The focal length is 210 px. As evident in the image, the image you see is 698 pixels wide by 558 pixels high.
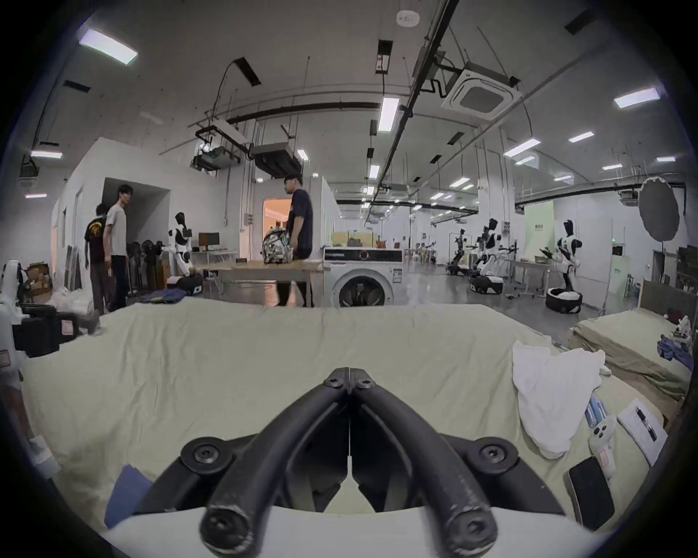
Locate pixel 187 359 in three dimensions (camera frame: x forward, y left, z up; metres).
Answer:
(0.435, 0.452, -0.225)

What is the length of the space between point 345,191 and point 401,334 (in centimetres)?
878.4

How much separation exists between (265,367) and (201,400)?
7.29 inches

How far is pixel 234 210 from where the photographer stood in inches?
215.97

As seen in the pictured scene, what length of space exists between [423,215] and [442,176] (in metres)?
2.18

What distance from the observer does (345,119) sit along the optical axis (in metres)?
5.63

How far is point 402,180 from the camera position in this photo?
827.5 centimetres

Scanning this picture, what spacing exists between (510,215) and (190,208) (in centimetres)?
944.8

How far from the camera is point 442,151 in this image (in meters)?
7.31

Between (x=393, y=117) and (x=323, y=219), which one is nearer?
(x=393, y=117)

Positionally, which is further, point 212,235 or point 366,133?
point 366,133

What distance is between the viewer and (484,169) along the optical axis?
5.19 metres

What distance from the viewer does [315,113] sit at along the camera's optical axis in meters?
5.15

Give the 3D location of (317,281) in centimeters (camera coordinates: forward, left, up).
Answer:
(155.5, 23.7, -2.0)

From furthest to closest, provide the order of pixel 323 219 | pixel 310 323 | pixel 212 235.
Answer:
1. pixel 323 219
2. pixel 212 235
3. pixel 310 323

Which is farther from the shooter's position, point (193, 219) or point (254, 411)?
point (193, 219)

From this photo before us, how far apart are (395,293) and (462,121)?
23.117 ft

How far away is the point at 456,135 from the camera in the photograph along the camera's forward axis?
5838 mm

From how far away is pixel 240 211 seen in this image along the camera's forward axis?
5.50 meters

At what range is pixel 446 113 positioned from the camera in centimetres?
453.9

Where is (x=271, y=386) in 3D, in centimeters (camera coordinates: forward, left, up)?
(40.1, 17.2, -23.9)

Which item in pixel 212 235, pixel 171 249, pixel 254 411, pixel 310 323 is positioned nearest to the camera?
pixel 254 411

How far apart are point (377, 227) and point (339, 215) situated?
1632 millimetres
